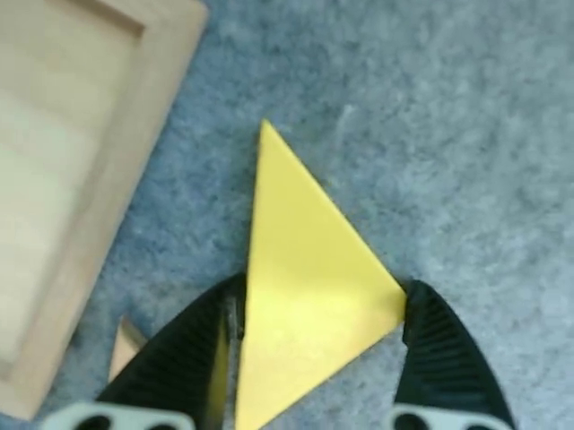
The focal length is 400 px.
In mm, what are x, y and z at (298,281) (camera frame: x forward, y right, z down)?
(104, 0, 17)

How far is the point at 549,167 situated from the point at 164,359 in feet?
0.34

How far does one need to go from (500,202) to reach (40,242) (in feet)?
0.39

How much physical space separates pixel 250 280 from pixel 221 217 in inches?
0.71

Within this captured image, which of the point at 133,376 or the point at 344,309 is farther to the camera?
the point at 344,309

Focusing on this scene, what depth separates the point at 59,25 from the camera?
0.09m

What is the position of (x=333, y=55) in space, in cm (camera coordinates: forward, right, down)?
(9.3, 0.8, -3.7)

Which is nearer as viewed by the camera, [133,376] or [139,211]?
[133,376]

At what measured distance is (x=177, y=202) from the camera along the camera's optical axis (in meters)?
0.10

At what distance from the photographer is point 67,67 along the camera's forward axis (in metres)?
0.09

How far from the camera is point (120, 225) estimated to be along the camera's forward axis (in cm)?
10.4

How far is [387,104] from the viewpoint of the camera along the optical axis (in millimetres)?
97

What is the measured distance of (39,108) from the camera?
0.09 m

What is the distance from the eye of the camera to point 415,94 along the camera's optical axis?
0.10 metres

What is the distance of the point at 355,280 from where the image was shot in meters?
0.10

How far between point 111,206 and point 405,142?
0.236 feet

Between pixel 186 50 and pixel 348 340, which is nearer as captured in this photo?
pixel 186 50

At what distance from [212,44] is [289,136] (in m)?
0.03

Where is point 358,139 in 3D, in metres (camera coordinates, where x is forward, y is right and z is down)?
(0.099, 0.015, -0.019)

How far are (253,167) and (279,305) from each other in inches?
1.43

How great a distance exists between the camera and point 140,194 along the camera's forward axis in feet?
0.33
